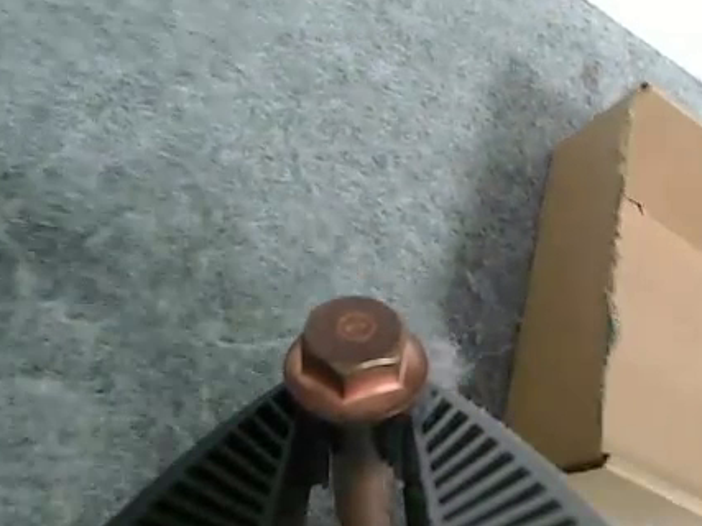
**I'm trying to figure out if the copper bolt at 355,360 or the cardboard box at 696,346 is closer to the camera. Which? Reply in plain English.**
When the copper bolt at 355,360 and the cardboard box at 696,346 are compared by distance to the camera, the closer is the copper bolt.

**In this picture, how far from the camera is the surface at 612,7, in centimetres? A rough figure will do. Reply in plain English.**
From the lens, the surface at 612,7 is about 37 centimetres away.

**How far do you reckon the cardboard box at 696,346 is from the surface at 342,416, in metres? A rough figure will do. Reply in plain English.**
A straight line from the cardboard box at 696,346 to the surface at 342,416 would be 0.25 metres long.

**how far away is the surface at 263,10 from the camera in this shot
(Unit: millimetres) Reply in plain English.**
In camera coordinates, the surface at 263,10 has a depth of 267 millimetres.

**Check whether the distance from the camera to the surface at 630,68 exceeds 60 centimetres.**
No.

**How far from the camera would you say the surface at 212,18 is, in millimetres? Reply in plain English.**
The surface at 212,18 is at a depth of 255 millimetres.

